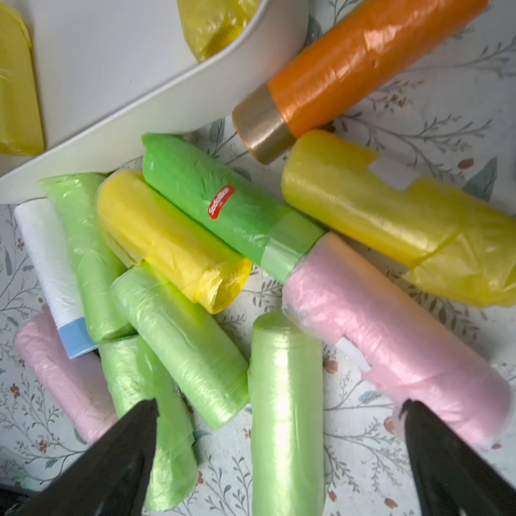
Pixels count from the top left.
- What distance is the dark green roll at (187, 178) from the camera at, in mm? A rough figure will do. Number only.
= 207
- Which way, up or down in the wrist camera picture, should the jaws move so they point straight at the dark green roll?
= up
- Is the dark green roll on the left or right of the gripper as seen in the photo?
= left
